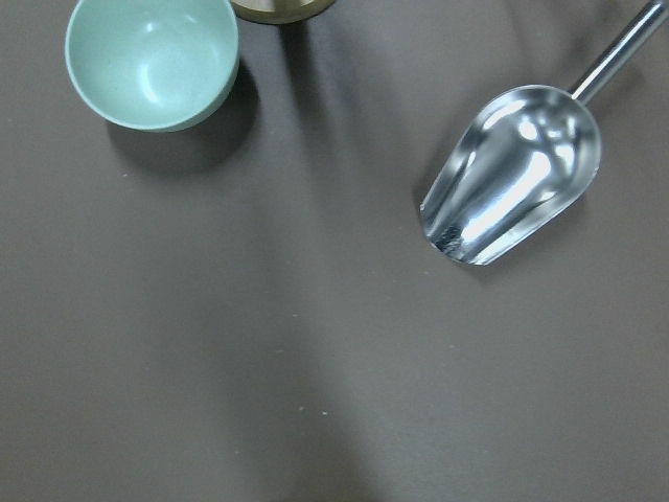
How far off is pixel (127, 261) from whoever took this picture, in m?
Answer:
about 0.411 m
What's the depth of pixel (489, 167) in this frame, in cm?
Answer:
about 37.2 cm
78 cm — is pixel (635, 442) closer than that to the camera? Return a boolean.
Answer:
true
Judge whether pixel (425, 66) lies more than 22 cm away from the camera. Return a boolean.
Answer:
true
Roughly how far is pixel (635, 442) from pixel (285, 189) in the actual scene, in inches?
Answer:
about 13.6 in
